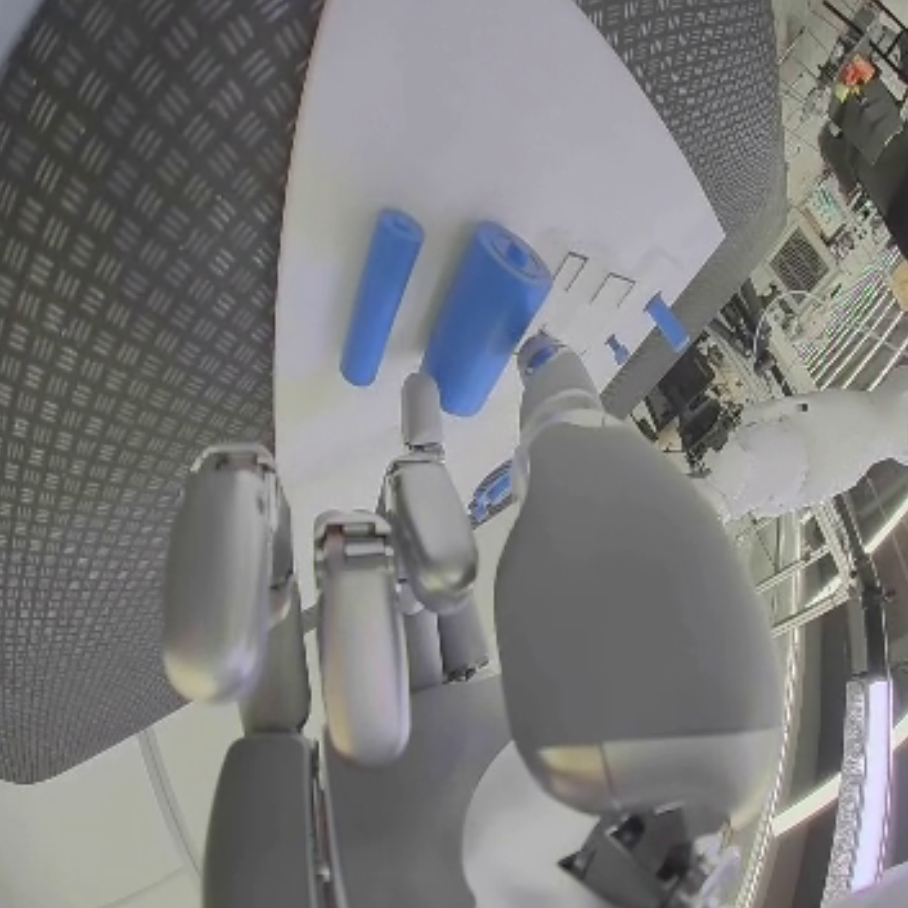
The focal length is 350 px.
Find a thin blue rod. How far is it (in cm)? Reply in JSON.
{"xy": [379, 294], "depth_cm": 9.6}
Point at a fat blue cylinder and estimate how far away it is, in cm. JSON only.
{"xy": [484, 317], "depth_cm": 11.9}
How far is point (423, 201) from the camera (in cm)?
9.6
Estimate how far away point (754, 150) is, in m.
0.199
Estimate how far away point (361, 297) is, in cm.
9.8
